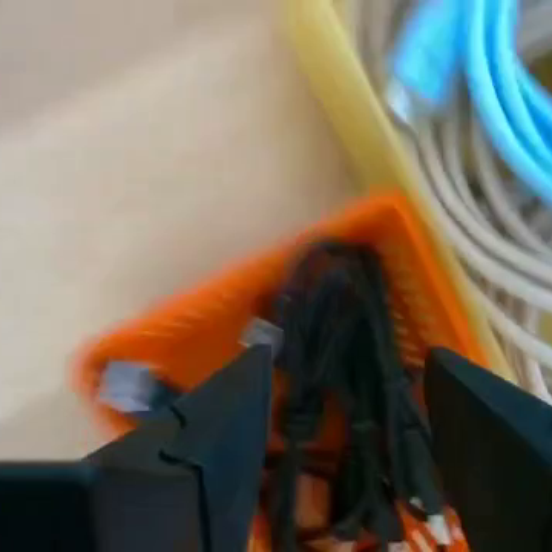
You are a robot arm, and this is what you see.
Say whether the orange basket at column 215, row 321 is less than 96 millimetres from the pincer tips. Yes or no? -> yes
